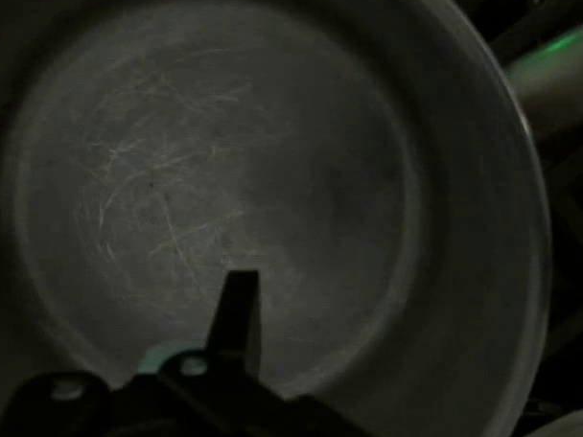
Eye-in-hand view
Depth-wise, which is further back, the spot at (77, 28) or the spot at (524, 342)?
The spot at (77, 28)
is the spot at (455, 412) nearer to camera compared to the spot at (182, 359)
No
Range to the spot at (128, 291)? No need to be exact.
Approx. 27 cm
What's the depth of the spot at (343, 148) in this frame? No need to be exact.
Approx. 26 cm
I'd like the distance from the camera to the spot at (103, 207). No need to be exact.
Approx. 26 cm
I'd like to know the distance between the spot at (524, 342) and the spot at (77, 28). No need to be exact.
Approx. 18 cm
